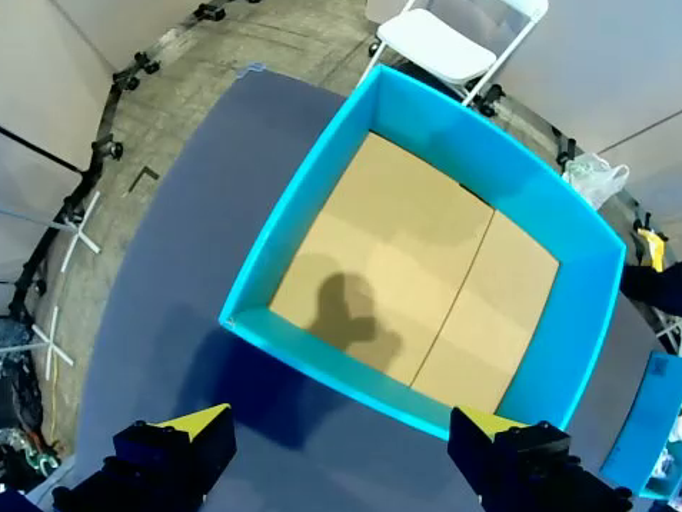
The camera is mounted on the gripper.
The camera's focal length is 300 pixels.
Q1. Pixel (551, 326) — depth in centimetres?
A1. 34.2 cm.

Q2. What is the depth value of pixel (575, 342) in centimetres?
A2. 27.9 cm.

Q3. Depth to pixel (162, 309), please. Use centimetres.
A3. 36.6 cm.

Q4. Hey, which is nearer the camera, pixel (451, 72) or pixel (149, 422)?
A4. Pixel (149, 422).

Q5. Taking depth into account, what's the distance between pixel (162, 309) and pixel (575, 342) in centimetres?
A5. 54.9 cm.

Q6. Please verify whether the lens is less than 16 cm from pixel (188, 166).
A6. No.

